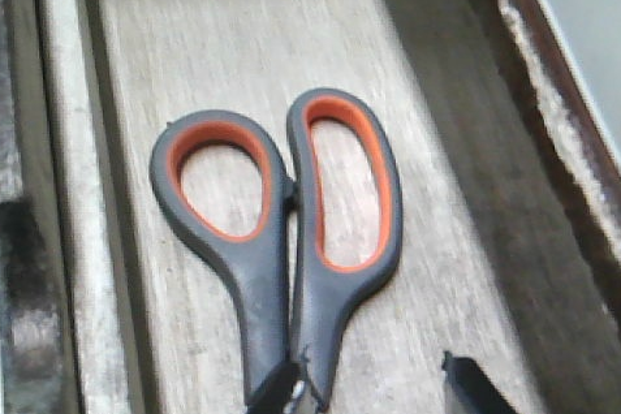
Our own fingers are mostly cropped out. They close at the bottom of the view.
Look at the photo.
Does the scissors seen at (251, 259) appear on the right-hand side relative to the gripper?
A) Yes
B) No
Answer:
B) No
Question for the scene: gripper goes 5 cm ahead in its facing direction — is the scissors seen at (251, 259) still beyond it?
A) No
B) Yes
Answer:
B) Yes
